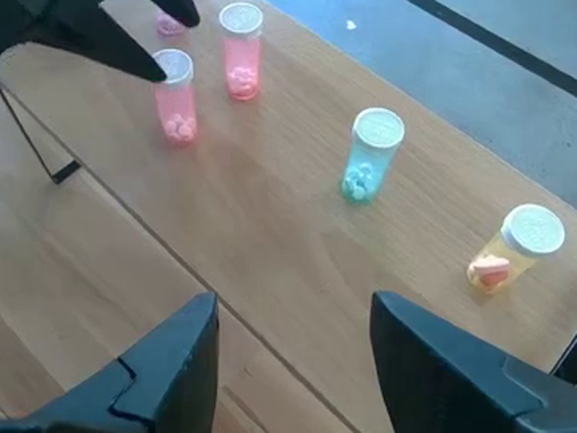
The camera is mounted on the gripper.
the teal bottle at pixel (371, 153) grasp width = 0.9 in
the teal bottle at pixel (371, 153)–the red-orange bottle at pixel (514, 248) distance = 3.3 in
